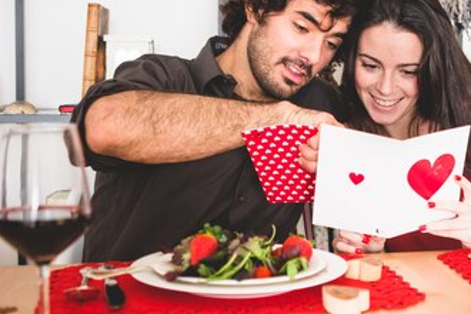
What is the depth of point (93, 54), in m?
2.576
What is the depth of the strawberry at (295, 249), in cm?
112.9
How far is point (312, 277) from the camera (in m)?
1.018
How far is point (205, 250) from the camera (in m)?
1.074
